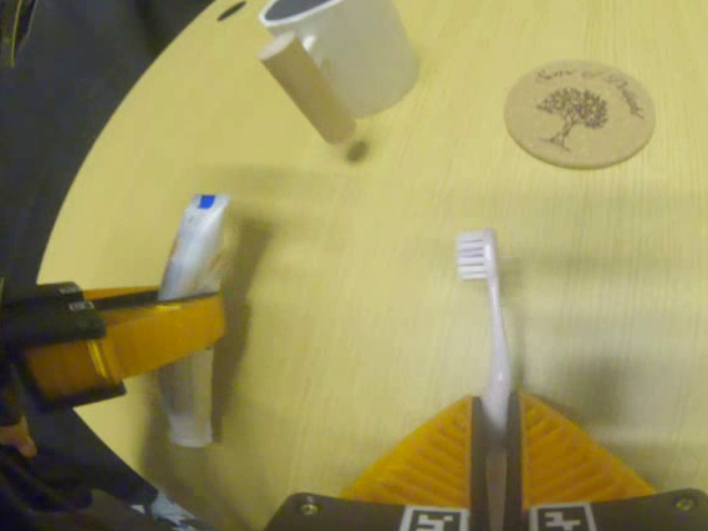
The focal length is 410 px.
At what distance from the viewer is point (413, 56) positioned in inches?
9.80

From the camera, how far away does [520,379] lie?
170 millimetres

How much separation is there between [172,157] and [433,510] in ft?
1.37

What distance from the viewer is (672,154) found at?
164mm

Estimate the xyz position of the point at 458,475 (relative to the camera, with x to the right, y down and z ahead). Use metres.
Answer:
(0.023, 0.066, 0.093)

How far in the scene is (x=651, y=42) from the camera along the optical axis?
18.9 centimetres

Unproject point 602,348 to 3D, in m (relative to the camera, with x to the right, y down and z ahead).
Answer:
(0.112, 0.047, 0.156)

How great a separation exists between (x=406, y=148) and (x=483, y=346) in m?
0.15

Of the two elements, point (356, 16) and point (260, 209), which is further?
point (260, 209)

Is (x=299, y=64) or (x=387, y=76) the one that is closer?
(x=299, y=64)

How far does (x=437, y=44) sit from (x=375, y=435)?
1.037 feet

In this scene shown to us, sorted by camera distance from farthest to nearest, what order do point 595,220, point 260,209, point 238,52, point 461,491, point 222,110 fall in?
1. point 238,52
2. point 222,110
3. point 260,209
4. point 595,220
5. point 461,491

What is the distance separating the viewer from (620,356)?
0.15 metres

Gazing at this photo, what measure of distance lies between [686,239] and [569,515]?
17.0 centimetres

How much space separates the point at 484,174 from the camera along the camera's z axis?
0.700ft

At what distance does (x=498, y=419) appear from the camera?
0.444ft

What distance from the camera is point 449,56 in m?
0.26

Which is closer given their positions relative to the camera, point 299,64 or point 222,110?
point 299,64

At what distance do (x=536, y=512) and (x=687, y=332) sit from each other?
5.49 inches

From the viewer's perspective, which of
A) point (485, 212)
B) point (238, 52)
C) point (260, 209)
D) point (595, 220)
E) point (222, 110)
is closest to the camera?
point (595, 220)

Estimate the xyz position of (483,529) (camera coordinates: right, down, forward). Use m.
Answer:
(0.022, 0.069, 0.069)

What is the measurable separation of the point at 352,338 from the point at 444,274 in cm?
6.5

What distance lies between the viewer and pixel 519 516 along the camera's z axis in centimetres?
7.1
